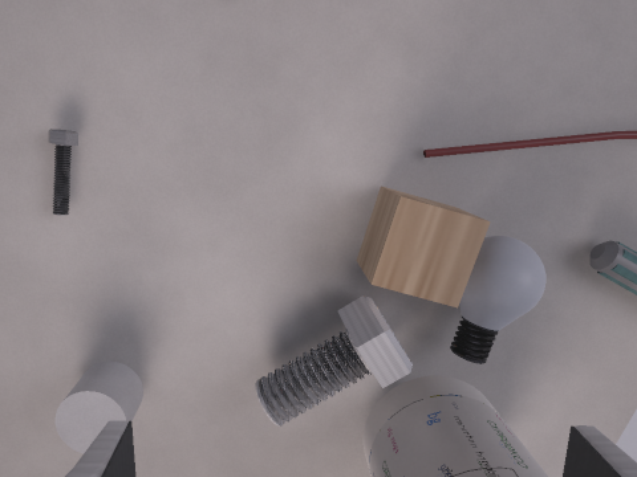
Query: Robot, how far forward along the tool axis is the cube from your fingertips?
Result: Around 52mm.
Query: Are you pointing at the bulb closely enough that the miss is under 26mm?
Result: Nope.
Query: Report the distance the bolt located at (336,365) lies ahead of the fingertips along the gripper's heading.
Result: Around 59mm.
